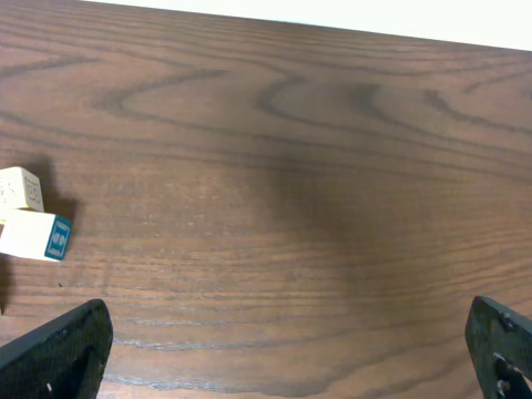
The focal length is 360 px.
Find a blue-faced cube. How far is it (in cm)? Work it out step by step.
Location: (34, 238)
Endpoints: (31, 258), (38, 213)
Size in the image = √((38 - 31)² + (258 - 213)²) = 46 px
Actual size ≈ 3.1 cm
Depth = focal length × actual size / size in the image = 360 × 3.1 / 46 = 24.3 cm
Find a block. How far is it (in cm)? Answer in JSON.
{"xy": [8, 187], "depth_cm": 25.0}
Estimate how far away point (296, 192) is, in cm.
31.2
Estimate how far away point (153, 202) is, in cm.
29.2
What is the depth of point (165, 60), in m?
0.329
